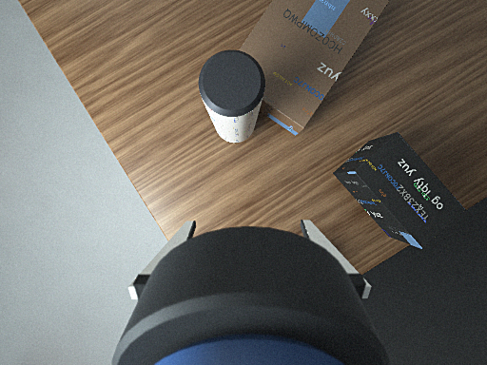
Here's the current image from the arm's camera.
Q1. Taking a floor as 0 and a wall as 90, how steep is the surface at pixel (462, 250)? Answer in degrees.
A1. approx. 90°

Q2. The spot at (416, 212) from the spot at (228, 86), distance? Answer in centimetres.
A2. approx. 24.4 cm

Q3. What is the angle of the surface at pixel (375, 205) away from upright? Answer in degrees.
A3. approx. 0°

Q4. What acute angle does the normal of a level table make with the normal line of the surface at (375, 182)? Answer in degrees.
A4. approx. 0°

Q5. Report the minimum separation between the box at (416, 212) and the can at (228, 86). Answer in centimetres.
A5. approx. 12.2 cm

